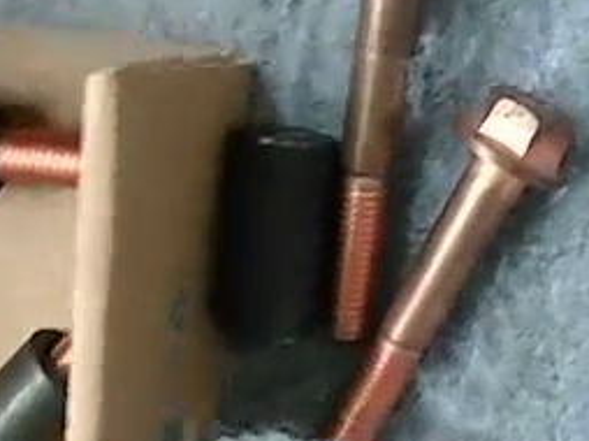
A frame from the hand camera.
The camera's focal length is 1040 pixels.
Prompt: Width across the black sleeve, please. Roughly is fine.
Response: Roughly 2 cm.

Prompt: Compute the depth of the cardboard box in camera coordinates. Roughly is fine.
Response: Roughly 15 cm.

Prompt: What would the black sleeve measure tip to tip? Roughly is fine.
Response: Roughly 4 cm.

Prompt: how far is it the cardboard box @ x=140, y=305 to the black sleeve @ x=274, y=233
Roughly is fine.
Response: Roughly 3 cm.

